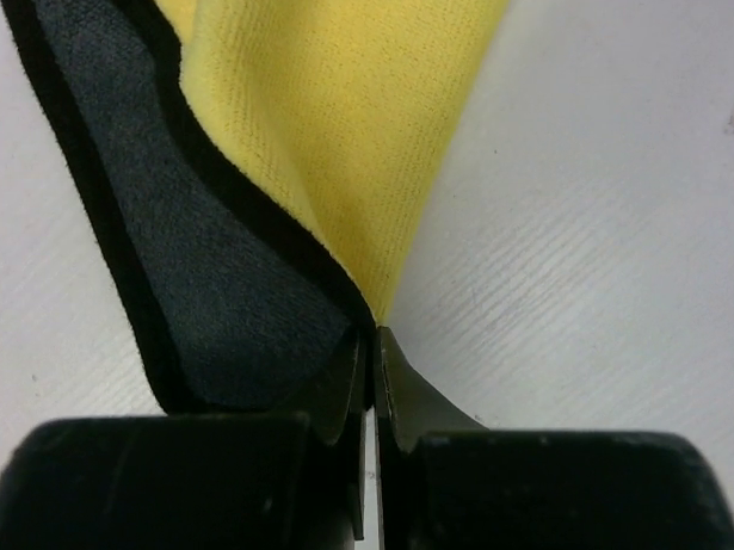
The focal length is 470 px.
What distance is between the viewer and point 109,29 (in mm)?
133

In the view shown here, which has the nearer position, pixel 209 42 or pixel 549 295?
pixel 209 42

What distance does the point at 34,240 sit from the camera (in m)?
0.151

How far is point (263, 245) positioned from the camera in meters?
0.143

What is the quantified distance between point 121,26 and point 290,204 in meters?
0.071

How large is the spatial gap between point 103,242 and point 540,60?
0.472 feet

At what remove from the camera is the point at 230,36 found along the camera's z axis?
11.6cm

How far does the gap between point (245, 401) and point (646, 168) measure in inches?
5.78

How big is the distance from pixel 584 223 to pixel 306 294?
0.295 feet

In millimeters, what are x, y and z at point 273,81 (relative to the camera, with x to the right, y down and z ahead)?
(-25, -52, 128)

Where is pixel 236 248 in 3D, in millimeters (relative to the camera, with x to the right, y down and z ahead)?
(-40, -8, 144)

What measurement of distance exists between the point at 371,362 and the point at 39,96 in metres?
0.124

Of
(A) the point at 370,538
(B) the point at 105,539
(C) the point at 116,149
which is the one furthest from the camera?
(A) the point at 370,538

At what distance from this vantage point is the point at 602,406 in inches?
6.25

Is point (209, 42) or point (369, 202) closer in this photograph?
point (209, 42)

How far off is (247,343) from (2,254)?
8.5 cm

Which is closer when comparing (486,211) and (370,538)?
(486,211)

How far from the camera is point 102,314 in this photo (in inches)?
6.12

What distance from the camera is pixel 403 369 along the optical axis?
10.6 cm

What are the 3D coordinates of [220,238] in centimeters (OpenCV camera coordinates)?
(-4.5, -1.1, 14.4)

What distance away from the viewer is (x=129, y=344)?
157 millimetres

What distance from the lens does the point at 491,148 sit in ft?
0.467

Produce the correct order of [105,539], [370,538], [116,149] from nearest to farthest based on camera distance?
[105,539] → [116,149] → [370,538]
